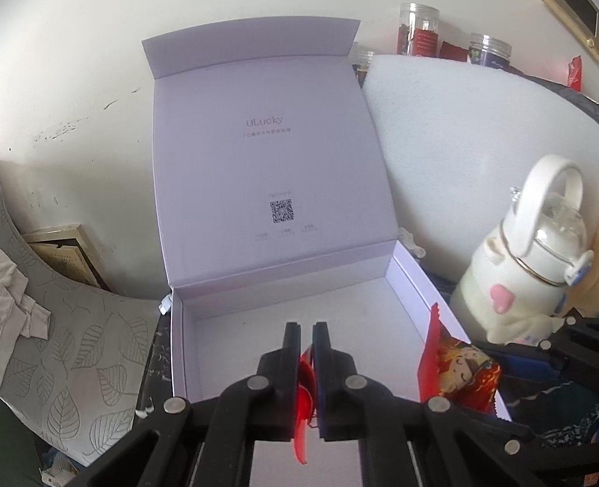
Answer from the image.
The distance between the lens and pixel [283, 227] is 23.6 centimetres.
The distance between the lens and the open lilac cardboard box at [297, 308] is 26.6 centimetres.
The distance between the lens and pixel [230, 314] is 26.0 centimetres.
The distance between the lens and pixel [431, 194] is 24.9 centimetres.
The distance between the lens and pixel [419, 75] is 22.1 centimetres.
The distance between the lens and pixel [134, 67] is 32.5 centimetres.
